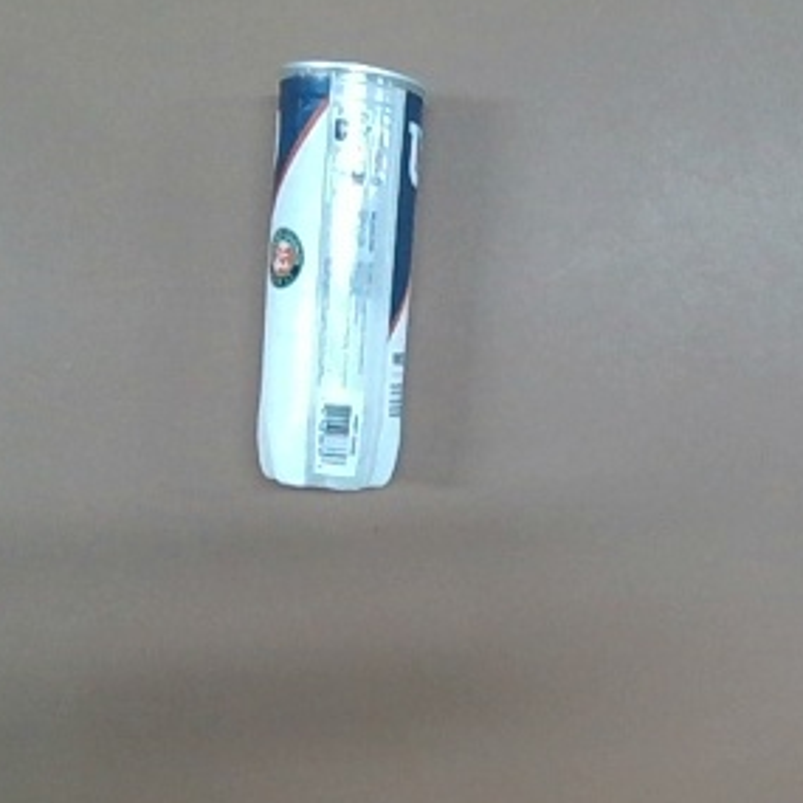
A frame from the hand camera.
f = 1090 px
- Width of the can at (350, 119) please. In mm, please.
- Roughly 74mm.
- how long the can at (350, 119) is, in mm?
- Roughly 211mm.
